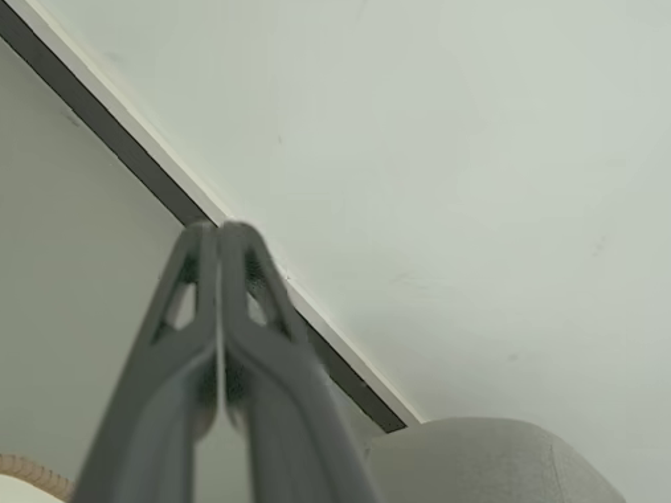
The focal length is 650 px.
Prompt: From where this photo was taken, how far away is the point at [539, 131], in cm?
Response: That's 78.9 centimeters.

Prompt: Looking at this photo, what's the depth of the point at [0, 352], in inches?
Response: Depth: 22.2 inches.

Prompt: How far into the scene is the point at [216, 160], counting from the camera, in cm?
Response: I'd say 83.6 centimeters.

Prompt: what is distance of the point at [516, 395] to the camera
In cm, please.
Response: 107.2 centimeters from the camera.

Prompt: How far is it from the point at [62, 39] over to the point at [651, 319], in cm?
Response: Looks like 84.8 centimeters.

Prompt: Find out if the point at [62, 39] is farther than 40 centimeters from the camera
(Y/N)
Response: Y

